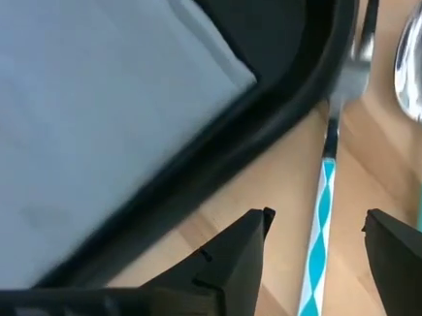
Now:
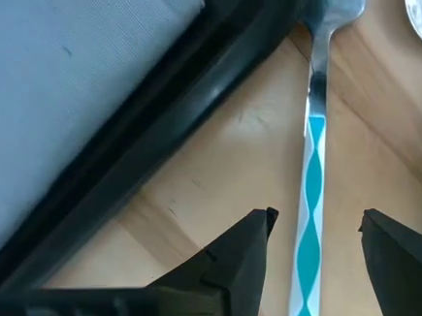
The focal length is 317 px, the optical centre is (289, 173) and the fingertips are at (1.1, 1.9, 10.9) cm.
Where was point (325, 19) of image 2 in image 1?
[339, 95]
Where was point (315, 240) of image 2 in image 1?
[323, 248]
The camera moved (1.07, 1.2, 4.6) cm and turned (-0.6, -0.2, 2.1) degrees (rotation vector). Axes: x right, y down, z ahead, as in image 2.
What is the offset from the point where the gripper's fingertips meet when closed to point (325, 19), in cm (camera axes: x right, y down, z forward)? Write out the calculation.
Match in image 1: (339, 95)
Lens distortion: small
With the camera's turn undone = (339, 95) rotated by (0.6, 0.2, -2.1) degrees = (337, 90)
Disparity in y = 90 - 19 = 71 px
Pixels from centre = 90 - 173 = -83 px
Depth = (focal length * move down - pixels from centre * move ahead) / disparity = (317 * 1.2 - (-83) * 4.6) / 71 = (380.4 - (-381.8)) / 71 = 762.2 / 71 = 10.7 cm
Right of the camera = (x - centre x) * depth / focal length = (325 - 289) * 10.7 / 317 = 1.2 cm
Down from the camera = (y - centre y) * depth / focal length = (19 - 173) * 10.7 / 317 = -5.2 cm
Offset = (right, down, depth) - fingertips = (1.2, -5.2, 10.7) - (1.1, 1.9, 10.9) = (0.1, -7.1, -0.2) cm
Would the fingertips close on that exact spot? no
